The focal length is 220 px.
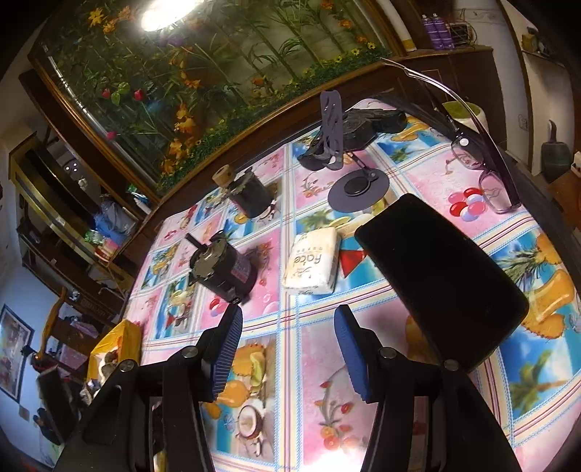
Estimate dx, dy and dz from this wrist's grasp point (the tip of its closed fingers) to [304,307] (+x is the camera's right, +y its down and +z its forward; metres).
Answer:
(0.015, 0.016, 0.074)

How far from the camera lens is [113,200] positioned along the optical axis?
53.79 inches

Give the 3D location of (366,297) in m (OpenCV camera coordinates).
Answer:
(0.066, 0.039, 0.173)

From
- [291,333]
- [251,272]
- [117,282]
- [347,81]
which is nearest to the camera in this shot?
[291,333]

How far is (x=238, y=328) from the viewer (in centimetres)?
11.0

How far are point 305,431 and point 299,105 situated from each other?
3.999ft

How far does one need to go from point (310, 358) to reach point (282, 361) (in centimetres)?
2.8

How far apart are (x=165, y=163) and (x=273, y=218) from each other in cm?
134.6

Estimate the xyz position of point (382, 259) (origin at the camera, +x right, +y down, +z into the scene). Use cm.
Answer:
(8.0, 0.7, 17.5)

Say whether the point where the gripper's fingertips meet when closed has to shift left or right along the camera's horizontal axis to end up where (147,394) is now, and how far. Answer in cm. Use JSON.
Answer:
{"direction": "left", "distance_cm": 5.3}

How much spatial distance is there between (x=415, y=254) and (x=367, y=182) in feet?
0.415

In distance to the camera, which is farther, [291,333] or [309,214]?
[309,214]

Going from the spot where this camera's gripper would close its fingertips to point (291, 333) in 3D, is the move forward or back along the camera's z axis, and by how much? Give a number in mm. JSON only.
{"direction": "forward", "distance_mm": 63}

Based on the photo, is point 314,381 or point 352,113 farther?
point 352,113

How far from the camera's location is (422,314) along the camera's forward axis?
0.131 meters

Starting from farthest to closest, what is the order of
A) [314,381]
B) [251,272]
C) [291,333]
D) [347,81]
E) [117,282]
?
[117,282] → [347,81] → [251,272] → [291,333] → [314,381]

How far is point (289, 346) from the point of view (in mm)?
185

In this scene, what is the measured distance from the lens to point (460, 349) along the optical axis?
0.099 meters

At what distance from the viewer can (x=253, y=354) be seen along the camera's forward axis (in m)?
0.200

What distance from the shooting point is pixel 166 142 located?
115.0cm

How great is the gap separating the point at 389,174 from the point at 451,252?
0.144m

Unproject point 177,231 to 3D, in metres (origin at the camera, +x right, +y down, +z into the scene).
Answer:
(-0.316, -0.057, 0.585)

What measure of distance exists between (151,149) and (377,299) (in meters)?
1.585

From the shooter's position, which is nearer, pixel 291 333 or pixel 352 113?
pixel 291 333

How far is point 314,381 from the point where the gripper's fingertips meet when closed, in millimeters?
72

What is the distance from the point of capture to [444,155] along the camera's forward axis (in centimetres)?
20.3

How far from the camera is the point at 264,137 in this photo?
109.9 centimetres
